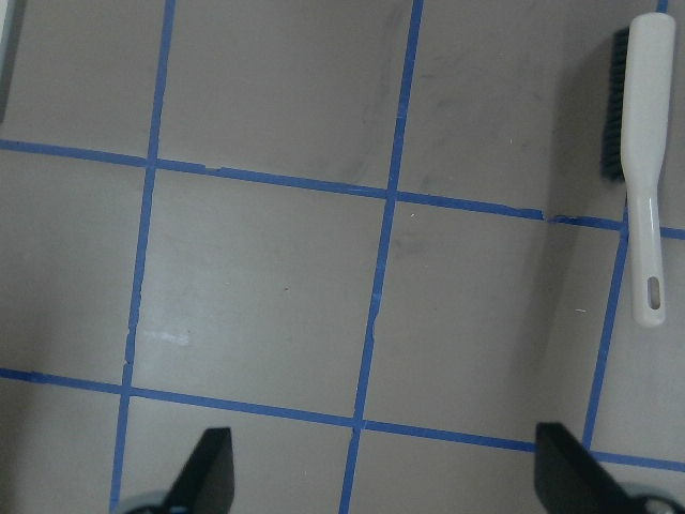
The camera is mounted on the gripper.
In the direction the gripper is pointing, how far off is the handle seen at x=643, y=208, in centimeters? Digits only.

28.8

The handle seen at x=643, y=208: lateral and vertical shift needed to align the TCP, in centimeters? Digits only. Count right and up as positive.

25.4, 7.6

